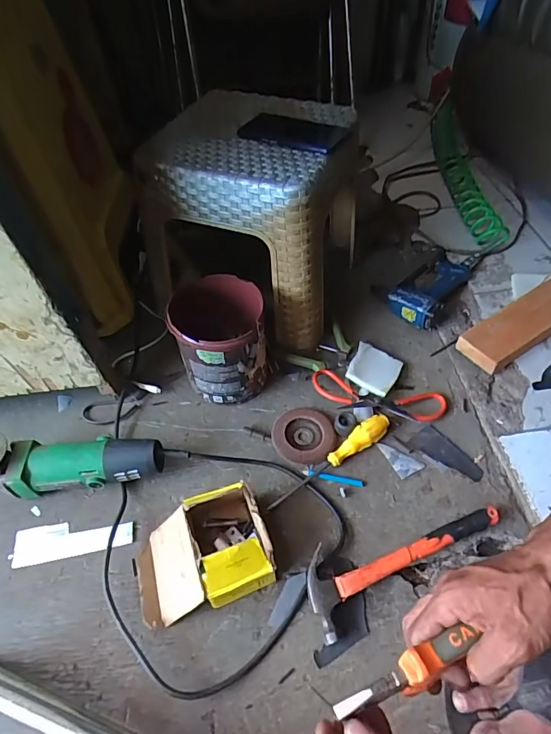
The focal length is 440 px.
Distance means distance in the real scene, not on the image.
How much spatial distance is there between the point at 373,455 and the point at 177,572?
1.008 feet

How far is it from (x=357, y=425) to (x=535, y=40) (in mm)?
895

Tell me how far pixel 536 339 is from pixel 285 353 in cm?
41.0

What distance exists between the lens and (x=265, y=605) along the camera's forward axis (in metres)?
0.516

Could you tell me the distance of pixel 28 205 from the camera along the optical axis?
0.616 meters

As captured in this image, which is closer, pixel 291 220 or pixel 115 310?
pixel 291 220

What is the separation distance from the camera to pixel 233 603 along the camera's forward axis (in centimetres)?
51.7

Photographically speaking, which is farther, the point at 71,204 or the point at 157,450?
the point at 71,204

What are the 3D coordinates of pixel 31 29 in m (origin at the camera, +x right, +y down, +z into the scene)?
(-0.340, -0.471, 0.608)

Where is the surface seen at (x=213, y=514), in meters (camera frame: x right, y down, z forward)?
(-0.083, 0.195, 0.577)

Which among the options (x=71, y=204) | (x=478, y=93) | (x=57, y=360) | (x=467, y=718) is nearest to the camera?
(x=467, y=718)

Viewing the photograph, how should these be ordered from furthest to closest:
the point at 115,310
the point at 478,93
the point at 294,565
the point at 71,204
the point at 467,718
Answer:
1. the point at 478,93
2. the point at 115,310
3. the point at 71,204
4. the point at 294,565
5. the point at 467,718

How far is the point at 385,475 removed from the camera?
2.021ft

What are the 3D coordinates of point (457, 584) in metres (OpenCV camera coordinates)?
(0.143, 0.172, 0.343)

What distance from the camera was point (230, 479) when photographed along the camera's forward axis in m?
0.623

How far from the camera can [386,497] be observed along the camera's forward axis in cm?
59.6

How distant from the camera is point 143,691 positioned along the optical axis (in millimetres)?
470

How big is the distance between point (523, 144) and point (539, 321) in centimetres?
55.7

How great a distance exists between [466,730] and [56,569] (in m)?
0.491

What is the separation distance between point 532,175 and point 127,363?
985mm

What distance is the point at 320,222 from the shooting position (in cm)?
63.5

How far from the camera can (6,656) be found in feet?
1.627

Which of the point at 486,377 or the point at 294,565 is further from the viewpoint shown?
the point at 486,377
